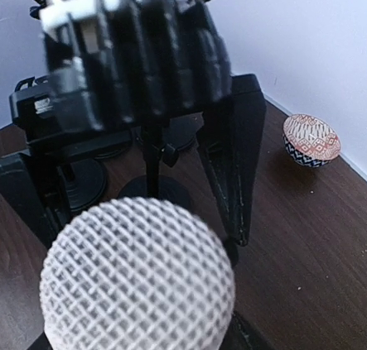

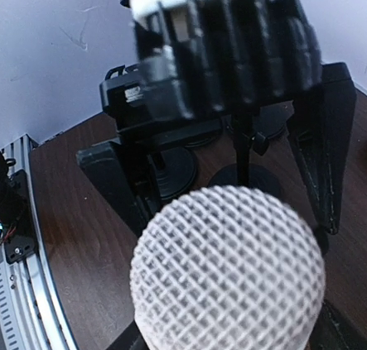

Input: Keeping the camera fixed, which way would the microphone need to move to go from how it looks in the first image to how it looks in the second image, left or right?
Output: Right
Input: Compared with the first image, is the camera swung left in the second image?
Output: Yes
